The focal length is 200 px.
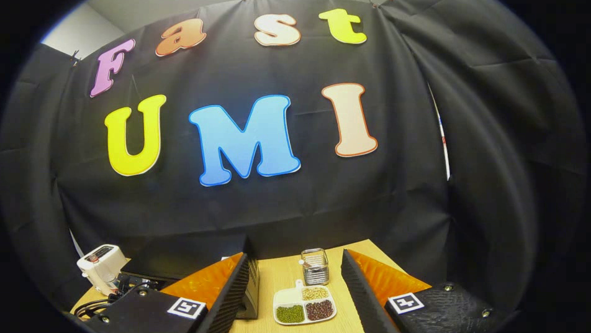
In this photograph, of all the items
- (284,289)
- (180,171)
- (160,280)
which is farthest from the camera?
(180,171)

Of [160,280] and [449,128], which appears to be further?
[449,128]

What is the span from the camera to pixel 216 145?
61.1 cm

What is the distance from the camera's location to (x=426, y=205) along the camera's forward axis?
2.283 feet

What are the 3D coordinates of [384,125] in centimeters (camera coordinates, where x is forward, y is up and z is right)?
(69.2, 17.8, 34.0)

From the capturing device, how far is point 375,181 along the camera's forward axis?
27.68 inches

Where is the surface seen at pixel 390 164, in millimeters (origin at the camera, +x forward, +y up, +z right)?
(706, 9, 365)

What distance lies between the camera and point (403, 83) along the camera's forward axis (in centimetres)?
67.5

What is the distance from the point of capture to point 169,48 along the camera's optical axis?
21.75 inches

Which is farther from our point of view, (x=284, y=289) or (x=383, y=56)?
(x=383, y=56)

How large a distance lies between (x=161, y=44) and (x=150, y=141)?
50.1cm

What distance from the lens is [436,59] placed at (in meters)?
0.573

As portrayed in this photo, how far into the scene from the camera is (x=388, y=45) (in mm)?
680

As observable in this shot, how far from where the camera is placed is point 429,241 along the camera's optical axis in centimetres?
69.0

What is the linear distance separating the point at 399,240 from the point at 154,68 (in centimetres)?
129.2

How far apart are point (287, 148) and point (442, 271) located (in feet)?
3.395

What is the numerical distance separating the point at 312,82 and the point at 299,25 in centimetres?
34.0
